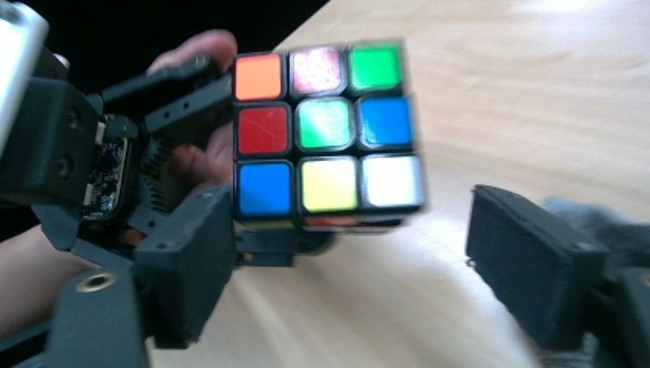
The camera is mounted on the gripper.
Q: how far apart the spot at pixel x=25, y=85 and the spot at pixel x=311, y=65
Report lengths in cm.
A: 8.9 centimetres
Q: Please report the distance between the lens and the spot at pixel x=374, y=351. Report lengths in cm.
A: 16.7 centimetres
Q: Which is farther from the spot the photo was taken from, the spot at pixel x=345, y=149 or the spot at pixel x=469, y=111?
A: the spot at pixel x=469, y=111
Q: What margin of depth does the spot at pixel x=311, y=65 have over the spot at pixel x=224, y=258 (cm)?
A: 3.3 centimetres
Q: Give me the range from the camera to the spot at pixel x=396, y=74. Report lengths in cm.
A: 11.5 centimetres
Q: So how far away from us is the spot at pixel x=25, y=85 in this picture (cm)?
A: 10.0 centimetres
